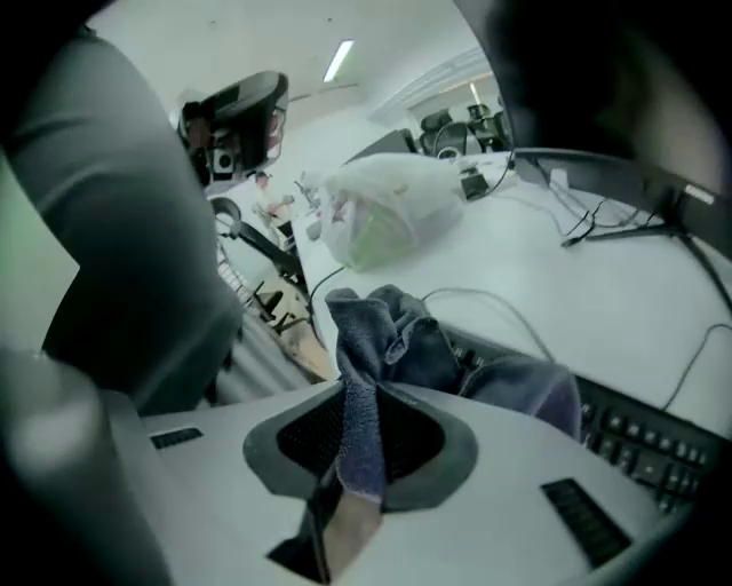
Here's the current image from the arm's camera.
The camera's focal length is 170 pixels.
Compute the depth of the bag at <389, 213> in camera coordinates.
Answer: Around 26.6 cm.
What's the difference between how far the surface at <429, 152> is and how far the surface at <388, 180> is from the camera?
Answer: That's about 108.6 cm.
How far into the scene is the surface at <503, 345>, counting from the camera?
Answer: The camera is 13.5 cm from the surface at <503, 345>.
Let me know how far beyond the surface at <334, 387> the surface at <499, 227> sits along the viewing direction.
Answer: Around 16.0 cm deeper.
